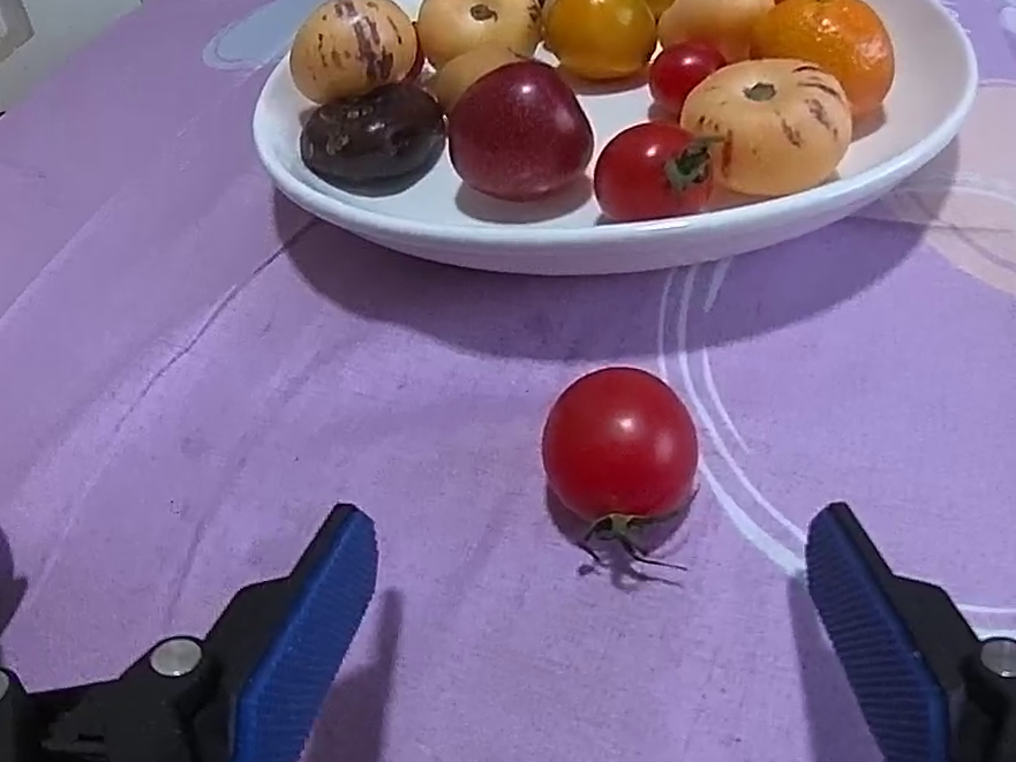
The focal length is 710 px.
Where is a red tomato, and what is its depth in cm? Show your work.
Pixel: (615, 437)
Edges: (608, 367), (630, 521)
Size in pixels = sqrt((630 - 608)**2 + (521 - 367)**2) = 156 px
Actual size ~ 3.0 cm
Distance from the camera = focal length * actual size / size in pixels = 710 * 3.0 / 156 = 13.7 cm
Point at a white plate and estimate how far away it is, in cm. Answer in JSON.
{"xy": [948, 77], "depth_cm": 19.8}
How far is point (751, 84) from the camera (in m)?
0.184
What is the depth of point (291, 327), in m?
0.195
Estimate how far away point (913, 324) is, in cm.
17.2
